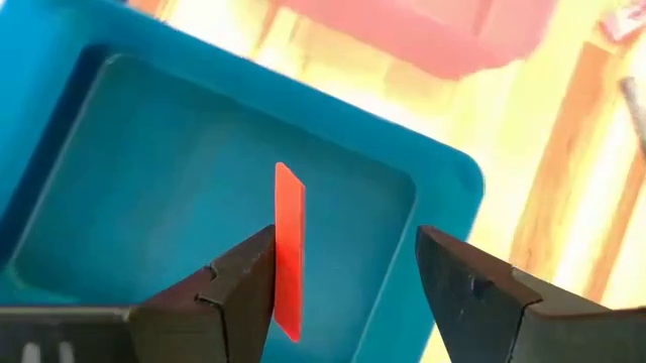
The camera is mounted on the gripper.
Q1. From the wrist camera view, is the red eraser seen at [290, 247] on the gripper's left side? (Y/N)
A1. Y

